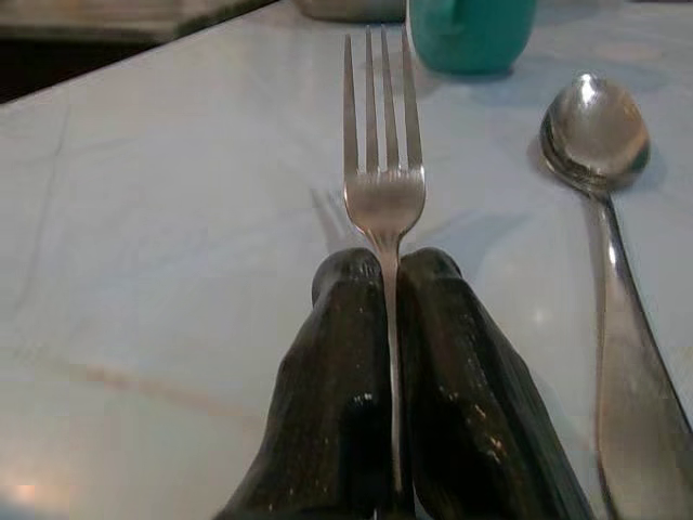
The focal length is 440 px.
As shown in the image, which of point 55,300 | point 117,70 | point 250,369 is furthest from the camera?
point 117,70

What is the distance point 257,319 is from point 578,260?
9.3 centimetres

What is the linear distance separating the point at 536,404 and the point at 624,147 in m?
0.131

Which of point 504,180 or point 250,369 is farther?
point 504,180

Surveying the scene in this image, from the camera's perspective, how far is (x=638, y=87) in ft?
0.855

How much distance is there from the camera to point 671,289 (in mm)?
118

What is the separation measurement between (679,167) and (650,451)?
5.46 inches

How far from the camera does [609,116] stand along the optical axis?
164mm

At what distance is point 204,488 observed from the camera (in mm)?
80

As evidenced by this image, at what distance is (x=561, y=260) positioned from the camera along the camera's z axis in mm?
128

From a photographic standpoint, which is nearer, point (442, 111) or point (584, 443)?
point (584, 443)

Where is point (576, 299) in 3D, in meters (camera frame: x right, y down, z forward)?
(0.061, 0.012, 0.116)

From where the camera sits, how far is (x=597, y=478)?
7.9 cm

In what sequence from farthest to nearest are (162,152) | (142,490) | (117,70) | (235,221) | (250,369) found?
1. (117,70)
2. (162,152)
3. (235,221)
4. (250,369)
5. (142,490)

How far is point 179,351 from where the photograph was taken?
4.15 inches

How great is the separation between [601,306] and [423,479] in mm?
73

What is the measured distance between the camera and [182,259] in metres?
0.134

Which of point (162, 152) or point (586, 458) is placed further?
point (162, 152)

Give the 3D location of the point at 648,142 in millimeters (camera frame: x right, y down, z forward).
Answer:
(111, -41, 161)

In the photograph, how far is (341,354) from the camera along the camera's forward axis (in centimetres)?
6.5

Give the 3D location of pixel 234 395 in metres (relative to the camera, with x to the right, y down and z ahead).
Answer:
(-0.024, 0.030, 0.095)

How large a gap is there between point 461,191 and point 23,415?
5.57 inches

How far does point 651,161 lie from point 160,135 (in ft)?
0.719
